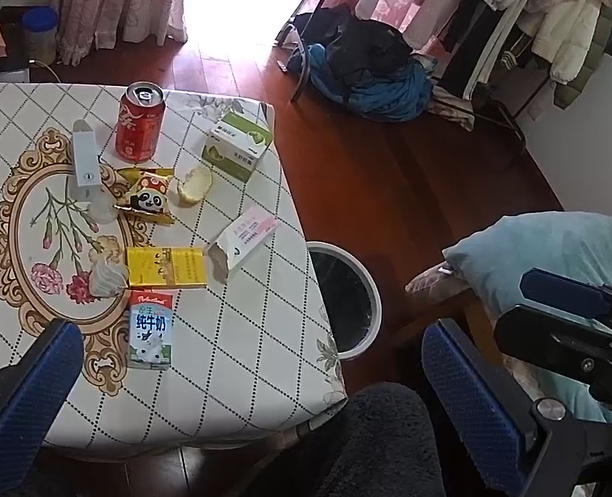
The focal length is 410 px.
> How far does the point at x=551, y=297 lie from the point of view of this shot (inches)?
Close to 8.4 in.
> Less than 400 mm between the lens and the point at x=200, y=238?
no
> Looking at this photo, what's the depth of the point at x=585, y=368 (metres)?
I'd estimate 0.113 m.
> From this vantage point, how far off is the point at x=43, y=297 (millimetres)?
The point at x=43, y=297 sits about 406 mm away.
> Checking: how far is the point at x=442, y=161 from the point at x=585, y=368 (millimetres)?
It's about 1785 mm.
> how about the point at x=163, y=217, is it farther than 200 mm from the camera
yes
